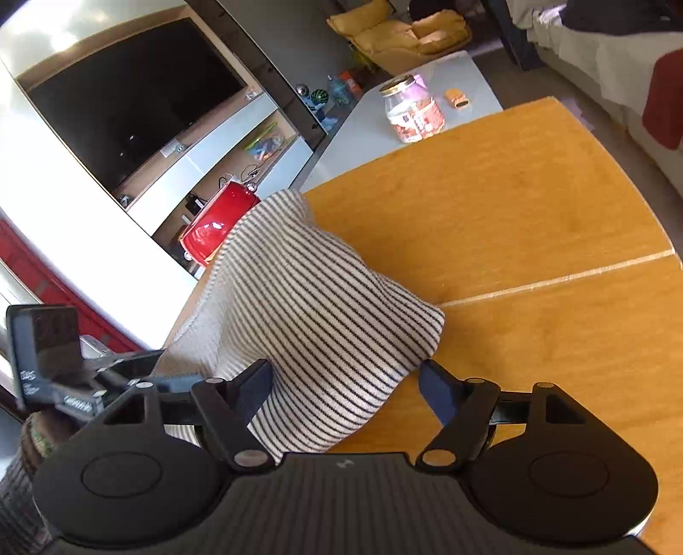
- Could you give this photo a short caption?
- Gripper holding striped cloth above a wooden table
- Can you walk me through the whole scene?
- The view is tilted, with black gripper jaws in the foreground holding striped fabric over an orange-brown wooden table. Behind it are a grey surface with a jar on it, a yellow chair, and a wall unit with a dark TV screen and shelves. Part of a bed or sofa with pale covers shows at the upper right, and another gripper-like device is at the left edge.
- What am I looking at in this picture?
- A black gripper is holding a black-and-white striped piece of fabric over a wooden table in a living space.
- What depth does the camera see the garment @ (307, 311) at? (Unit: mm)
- 137 millimetres.
